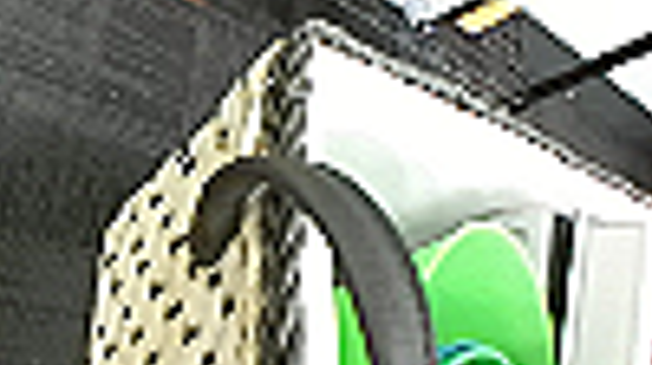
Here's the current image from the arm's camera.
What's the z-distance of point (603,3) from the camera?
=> About 53.4 in
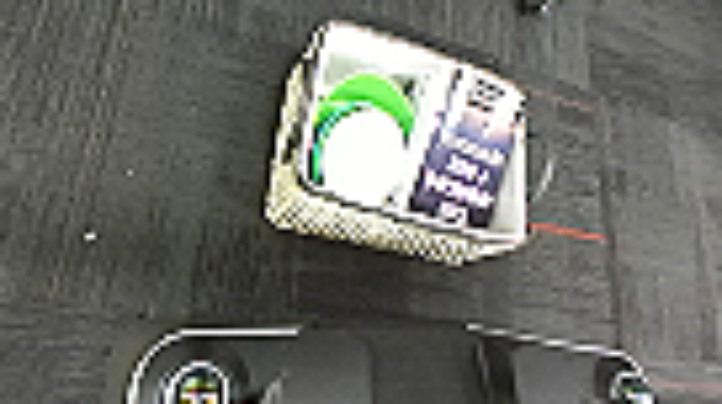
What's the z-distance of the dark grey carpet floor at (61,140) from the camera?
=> About 26.0 in
